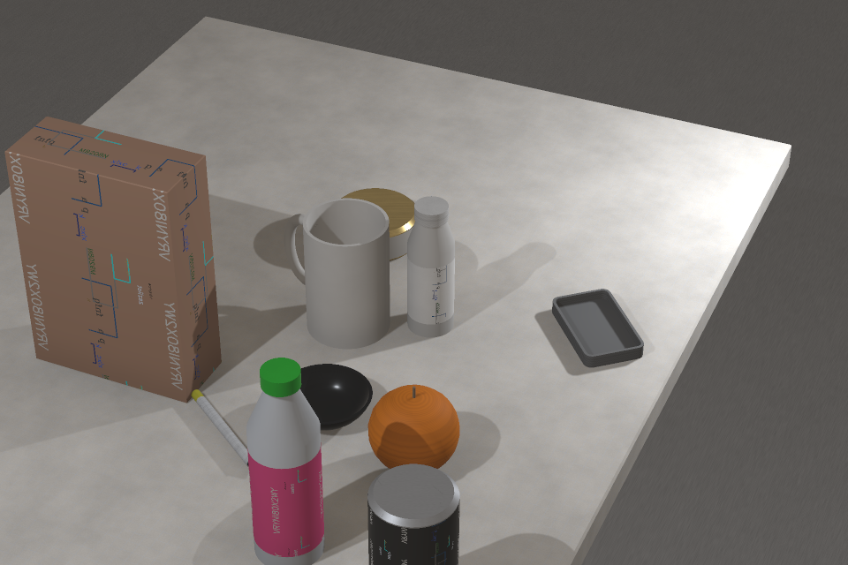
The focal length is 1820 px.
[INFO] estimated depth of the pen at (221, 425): 1.5 meters
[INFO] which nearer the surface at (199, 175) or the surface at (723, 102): the surface at (199, 175)
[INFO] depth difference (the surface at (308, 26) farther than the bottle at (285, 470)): 2.4 meters
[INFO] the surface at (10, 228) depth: 1.8 meters
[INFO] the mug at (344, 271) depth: 1.6 meters
